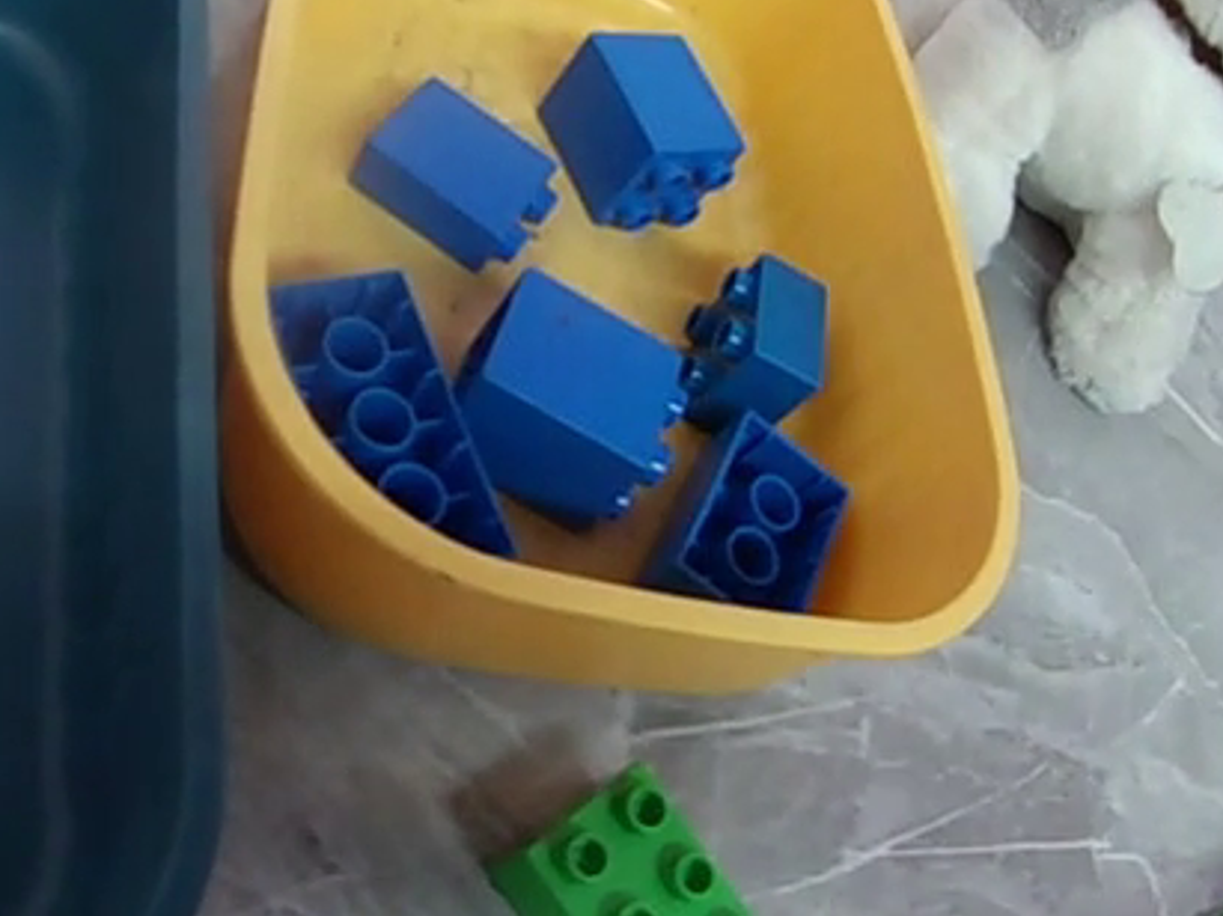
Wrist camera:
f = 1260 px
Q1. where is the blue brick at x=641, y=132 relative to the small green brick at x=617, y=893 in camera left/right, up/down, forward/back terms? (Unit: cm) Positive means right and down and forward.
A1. [1.4, -15.4, 7.8]

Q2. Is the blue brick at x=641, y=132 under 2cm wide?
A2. No

